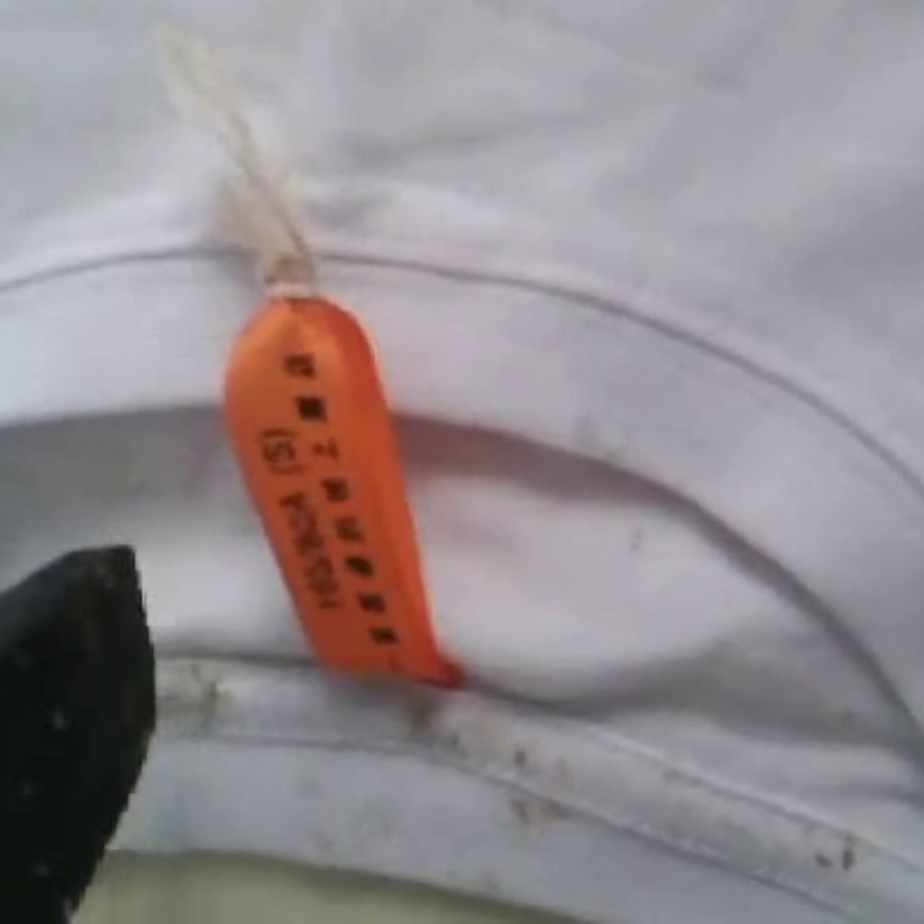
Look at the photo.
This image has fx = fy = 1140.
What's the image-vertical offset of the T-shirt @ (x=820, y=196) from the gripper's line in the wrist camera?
up: 1.5 in
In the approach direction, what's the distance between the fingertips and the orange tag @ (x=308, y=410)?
0.4 in
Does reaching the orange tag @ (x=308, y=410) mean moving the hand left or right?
left
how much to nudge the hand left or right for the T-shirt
right: 1.0 in
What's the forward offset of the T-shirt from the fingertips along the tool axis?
1.1 in
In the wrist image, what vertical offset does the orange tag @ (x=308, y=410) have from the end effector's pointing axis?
up: 0.8 in
